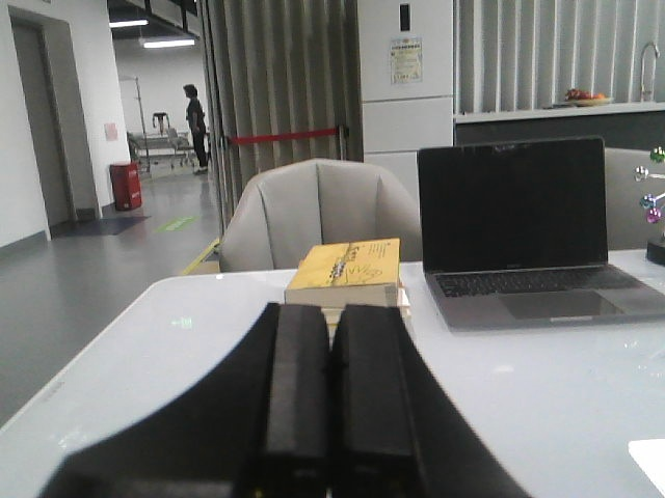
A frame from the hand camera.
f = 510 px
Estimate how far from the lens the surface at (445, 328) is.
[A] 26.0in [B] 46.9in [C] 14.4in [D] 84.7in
A
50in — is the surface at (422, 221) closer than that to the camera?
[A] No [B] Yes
B
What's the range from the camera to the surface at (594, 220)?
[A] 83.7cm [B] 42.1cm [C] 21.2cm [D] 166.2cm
A
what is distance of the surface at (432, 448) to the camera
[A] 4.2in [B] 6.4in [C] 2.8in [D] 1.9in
C
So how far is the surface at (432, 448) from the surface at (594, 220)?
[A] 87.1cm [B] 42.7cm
A
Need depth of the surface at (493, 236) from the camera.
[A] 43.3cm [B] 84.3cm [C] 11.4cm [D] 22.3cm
B
